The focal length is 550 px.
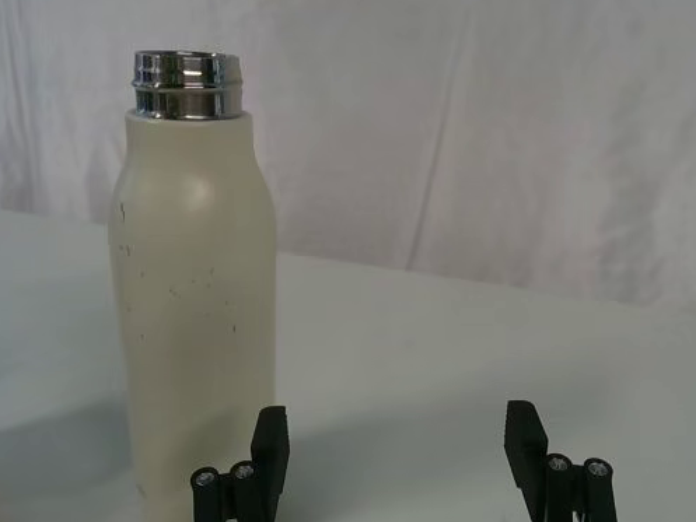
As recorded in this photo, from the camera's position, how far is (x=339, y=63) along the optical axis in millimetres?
580

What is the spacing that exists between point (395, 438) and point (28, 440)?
0.22 meters

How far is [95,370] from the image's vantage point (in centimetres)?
40.2

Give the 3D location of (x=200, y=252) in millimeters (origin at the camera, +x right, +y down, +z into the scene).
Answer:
(-54, -3, 205)

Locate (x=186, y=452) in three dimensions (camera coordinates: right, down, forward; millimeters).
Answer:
(-68, 81, 238)

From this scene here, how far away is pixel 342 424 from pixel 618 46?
1.428ft

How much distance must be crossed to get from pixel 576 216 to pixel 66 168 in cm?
63.3

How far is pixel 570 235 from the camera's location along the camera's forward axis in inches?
22.91

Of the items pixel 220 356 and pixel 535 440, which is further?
pixel 220 356

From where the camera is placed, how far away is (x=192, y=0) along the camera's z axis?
60.7cm

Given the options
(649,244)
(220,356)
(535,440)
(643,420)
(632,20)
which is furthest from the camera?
(649,244)

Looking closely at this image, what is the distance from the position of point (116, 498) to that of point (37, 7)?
24.30 inches

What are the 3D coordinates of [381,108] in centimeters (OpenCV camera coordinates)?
(3.6, -16.3, 58.2)

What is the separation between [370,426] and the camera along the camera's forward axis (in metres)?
0.36

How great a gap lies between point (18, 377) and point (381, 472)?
0.851 ft

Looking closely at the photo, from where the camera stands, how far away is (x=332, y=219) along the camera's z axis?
63.9cm

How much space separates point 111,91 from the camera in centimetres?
67.4

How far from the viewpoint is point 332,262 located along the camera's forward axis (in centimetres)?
60.0

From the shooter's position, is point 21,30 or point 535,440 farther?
point 21,30

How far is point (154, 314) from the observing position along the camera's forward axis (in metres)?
0.21

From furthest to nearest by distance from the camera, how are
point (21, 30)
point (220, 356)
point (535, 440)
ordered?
1. point (21, 30)
2. point (220, 356)
3. point (535, 440)

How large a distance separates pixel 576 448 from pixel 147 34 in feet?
2.00

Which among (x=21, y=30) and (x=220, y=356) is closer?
(x=220, y=356)
